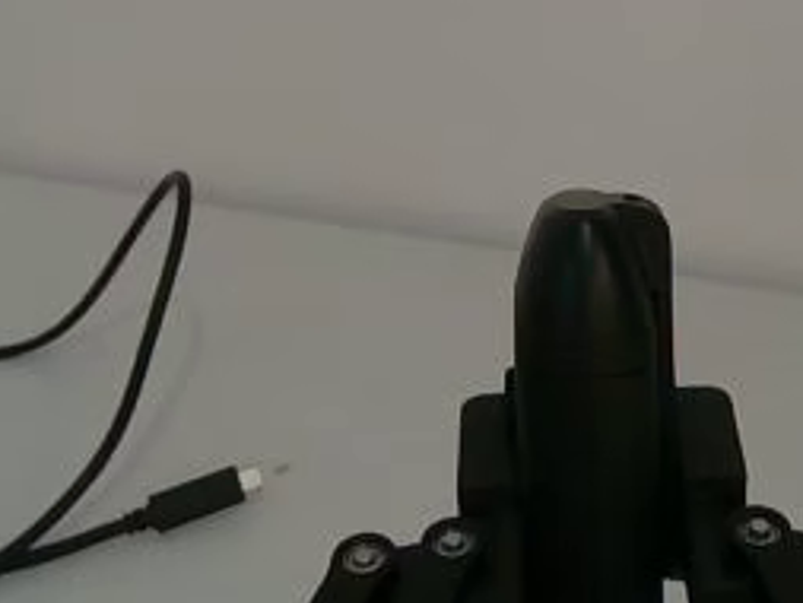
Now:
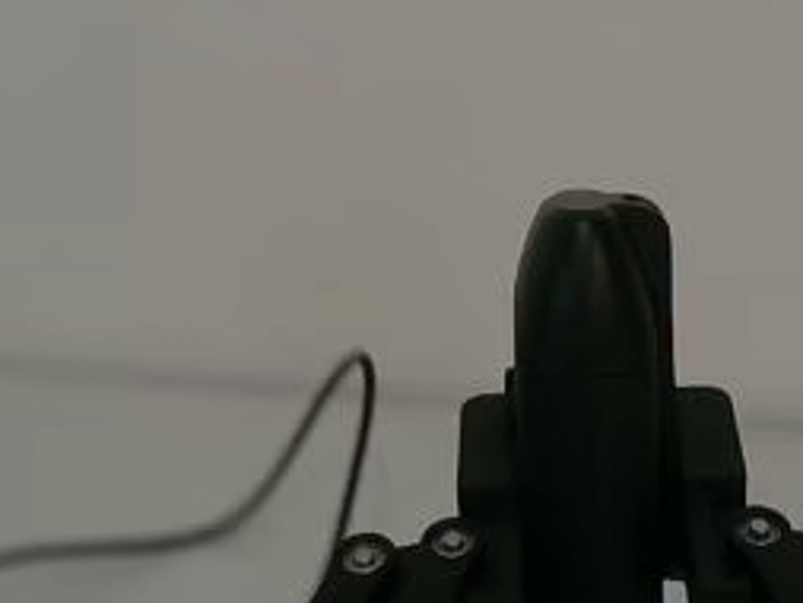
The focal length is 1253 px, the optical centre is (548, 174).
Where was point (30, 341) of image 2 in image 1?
out of view
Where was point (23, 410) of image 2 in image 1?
out of view
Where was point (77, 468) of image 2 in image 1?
out of view
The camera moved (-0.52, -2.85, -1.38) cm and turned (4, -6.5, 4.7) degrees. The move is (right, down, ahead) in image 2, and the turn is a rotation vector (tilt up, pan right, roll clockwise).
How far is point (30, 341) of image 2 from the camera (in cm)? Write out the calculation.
Match in image 1: out of view, so can't triangulate
Depth by eye ~ 63.1 cm
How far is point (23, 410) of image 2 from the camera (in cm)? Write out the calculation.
Match in image 1: out of view, so can't triangulate
Depth by eye ~ 56.1 cm
